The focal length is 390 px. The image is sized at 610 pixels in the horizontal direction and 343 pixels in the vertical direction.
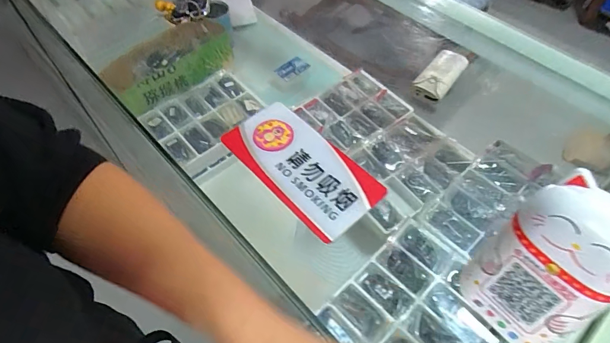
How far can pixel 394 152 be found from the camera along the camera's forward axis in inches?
30.17

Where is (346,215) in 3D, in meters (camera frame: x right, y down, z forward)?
(0.046, 0.049, 0.438)

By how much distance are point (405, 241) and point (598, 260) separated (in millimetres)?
313

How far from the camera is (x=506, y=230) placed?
0.342 metres

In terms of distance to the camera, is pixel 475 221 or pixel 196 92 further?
pixel 196 92

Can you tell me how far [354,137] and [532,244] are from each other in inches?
20.52

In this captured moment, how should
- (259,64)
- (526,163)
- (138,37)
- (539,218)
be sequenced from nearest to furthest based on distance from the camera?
(539,218)
(526,163)
(138,37)
(259,64)

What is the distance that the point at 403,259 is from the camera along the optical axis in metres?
0.577

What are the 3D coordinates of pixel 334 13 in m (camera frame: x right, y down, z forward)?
(0.134, -0.703, 1.755)

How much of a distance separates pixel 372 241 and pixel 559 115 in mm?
1356

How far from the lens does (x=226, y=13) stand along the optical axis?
1012 mm

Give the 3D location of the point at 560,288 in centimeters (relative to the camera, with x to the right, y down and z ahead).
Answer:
(20.4, 9.3, 31.5)

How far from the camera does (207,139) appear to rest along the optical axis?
798 mm

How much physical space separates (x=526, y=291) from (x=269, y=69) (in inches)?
30.90

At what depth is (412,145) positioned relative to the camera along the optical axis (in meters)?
0.783

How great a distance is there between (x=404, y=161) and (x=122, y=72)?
0.696 m

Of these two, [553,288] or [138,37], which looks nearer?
[553,288]

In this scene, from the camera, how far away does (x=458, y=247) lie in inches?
22.93

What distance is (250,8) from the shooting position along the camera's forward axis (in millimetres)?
1137

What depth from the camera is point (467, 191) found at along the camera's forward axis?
642 mm

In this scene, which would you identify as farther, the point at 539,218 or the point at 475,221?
the point at 475,221

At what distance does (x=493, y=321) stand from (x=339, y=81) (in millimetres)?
673

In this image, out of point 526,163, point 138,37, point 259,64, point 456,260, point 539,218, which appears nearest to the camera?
point 539,218
